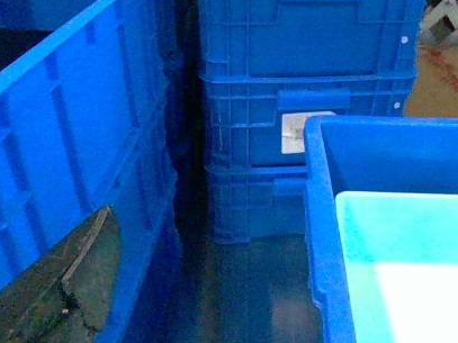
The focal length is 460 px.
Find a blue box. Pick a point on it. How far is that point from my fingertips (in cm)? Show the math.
Where the fingertips would meet: at (312, 225), depth ≈ 10.0 cm
Blue box: at (288, 19), depth ≈ 59.5 cm
Forward = object depth − fingertip depth = 59.5 − 10.0 = 49.5 cm
Right of the fingertips ≈ 1.1 cm
Down from the fingertips ≈ -15.6 cm
Straight-line distance = √(forward² + right² + down²) = √(49.5² + 1.1² + (-15.6)²) = 51.9 cm
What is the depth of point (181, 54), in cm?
66.1
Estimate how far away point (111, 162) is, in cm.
44.4
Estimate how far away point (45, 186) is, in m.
0.31
